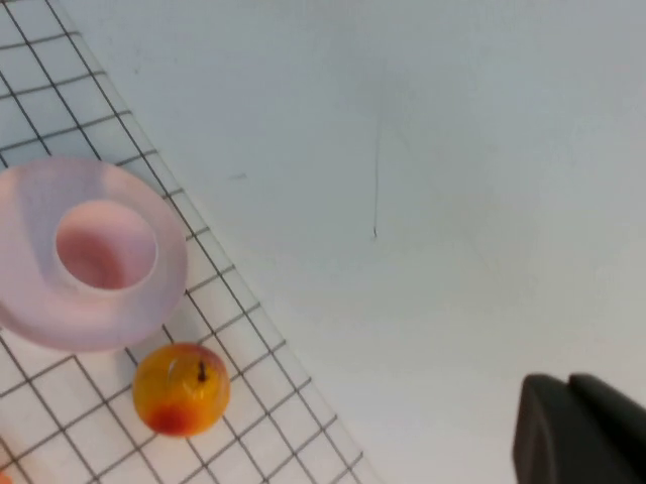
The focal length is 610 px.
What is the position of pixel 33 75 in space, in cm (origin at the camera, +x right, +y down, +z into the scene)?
(-25.5, -15.8, 55.8)

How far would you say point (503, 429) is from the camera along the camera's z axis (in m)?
0.486

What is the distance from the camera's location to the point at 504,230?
1.416 ft

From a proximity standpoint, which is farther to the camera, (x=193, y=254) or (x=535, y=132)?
(x=193, y=254)

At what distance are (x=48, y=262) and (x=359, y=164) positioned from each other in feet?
0.879

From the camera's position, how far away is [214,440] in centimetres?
53.3

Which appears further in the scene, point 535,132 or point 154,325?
point 154,325

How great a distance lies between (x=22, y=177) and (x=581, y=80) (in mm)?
436

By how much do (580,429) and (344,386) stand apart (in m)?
0.500

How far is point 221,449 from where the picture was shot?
1.754 ft

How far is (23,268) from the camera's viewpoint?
496 mm

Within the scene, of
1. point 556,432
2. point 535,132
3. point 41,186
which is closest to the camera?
point 556,432

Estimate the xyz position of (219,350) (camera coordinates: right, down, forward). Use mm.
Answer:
(-88, 94, 564)

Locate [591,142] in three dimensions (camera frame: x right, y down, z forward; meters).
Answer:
(0.171, -0.066, 0.381)

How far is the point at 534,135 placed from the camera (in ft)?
1.313

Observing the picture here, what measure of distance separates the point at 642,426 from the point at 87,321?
0.479 m

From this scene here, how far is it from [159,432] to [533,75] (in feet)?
1.227

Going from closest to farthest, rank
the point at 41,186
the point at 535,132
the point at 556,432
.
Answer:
the point at 556,432
the point at 535,132
the point at 41,186

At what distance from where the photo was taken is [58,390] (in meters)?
0.480

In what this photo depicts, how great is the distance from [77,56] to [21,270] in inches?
8.76

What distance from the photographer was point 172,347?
505 millimetres

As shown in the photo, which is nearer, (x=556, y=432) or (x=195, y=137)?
(x=556, y=432)

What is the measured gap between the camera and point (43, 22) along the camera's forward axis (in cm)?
58.1
